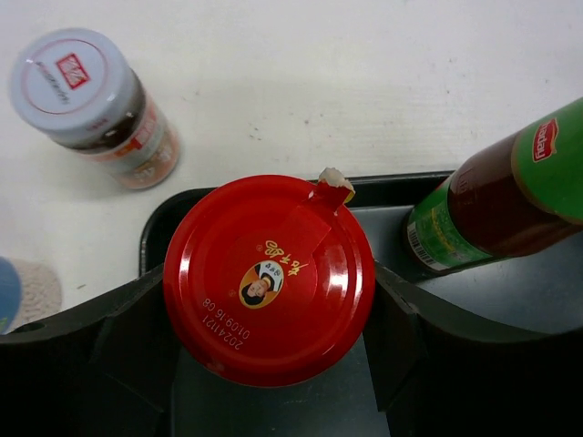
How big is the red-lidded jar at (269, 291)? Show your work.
Actual size ≈ 6.4 cm
Opposite edges: (269, 176), (269, 386)
Size in pixels = 386 - 176 = 210 px
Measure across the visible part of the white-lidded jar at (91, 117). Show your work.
Actual size ≈ 5.5 cm
Opposite edges: (70, 149), (128, 66)
Size in pixels = sqrt((128 - 70)^2 + (149 - 66)^2) = 101 px
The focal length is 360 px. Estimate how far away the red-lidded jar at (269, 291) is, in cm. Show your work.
Depth = focal length * actual size / size in pixels = 360 * 6.4 / 210 = 11.0 cm
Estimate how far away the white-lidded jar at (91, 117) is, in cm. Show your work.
Depth = focal length * actual size / size in pixels = 360 * 5.5 / 101 = 19.6 cm
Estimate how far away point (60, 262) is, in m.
0.26
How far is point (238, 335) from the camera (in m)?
0.10
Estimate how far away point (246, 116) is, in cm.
27.9
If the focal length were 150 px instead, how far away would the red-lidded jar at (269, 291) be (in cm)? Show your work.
Depth = focal length * actual size / size in pixels = 150 * 6.4 / 210 = 4.6 cm
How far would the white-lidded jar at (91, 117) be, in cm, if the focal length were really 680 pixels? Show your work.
Depth = focal length * actual size / size in pixels = 680 * 5.5 / 101 = 37.0 cm
